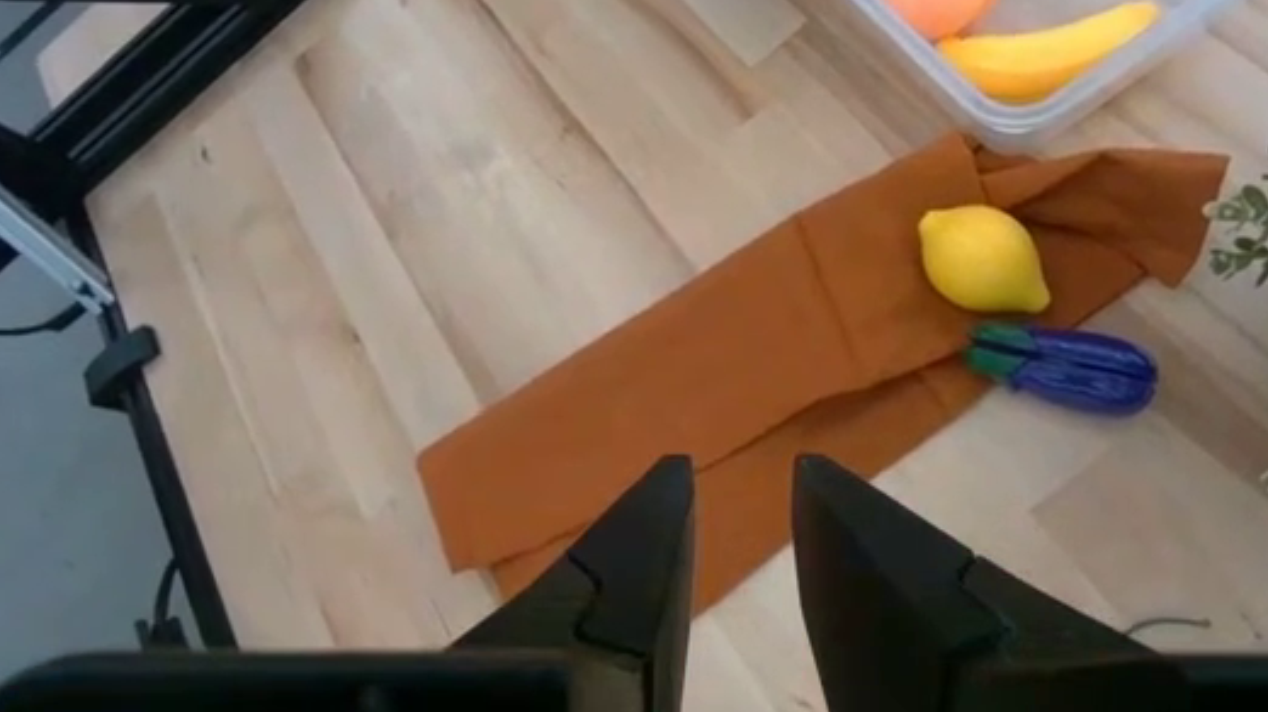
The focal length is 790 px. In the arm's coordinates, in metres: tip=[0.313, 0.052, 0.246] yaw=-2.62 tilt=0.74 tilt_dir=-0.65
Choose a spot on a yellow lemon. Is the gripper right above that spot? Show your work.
Yellow lemon: pixel (985, 256)
Spot straight below the gripper: (905, 570)
Gap right in the image ≈ 0.046 m
Gap up in the image ≈ 0.127 m
Image right, in the arm's axes = (cos(yaw), sin(yaw)) = (cos(-2.62), sin(-2.62)) = (-0.867, -0.498)
Image up, in the arm's axes = (-sin(yaw), cos(yaw)) = (0.498, -0.867)
Move = gap right × image right + gap up × image up = 0.046 × (-0.867, -0.498) + 0.127 × (0.498, -0.867) = (0.023, -0.133) m
Target = tip + move = (0.313, 0.052) + (0.023, -0.133) = (0.336, -0.081) m
Length of the move = √(0.023² + (-0.133)²) = 0.135 m
Lined up (within 0.02 m)? 0.135 ≥ 0.02, so no
